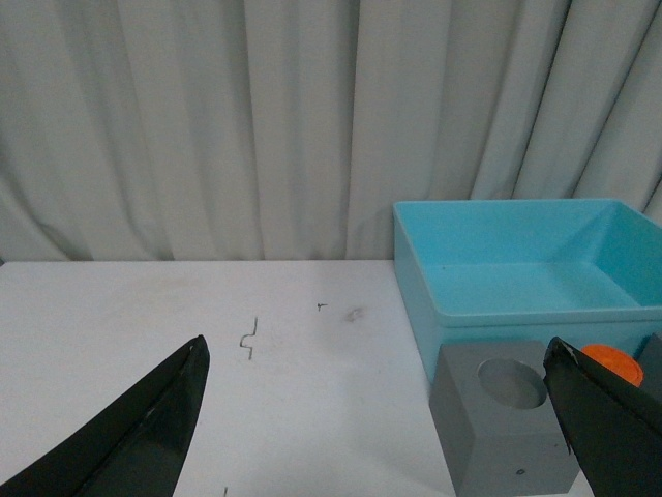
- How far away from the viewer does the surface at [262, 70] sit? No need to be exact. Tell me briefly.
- It's roughly 0.46 meters from the lens.
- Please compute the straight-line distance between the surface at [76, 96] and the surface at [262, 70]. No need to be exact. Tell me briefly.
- Just about 0.22 meters.
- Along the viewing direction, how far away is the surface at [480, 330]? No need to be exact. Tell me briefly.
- It's 0.36 meters away.
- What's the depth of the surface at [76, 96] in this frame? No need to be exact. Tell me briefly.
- I'd say 0.47 meters.
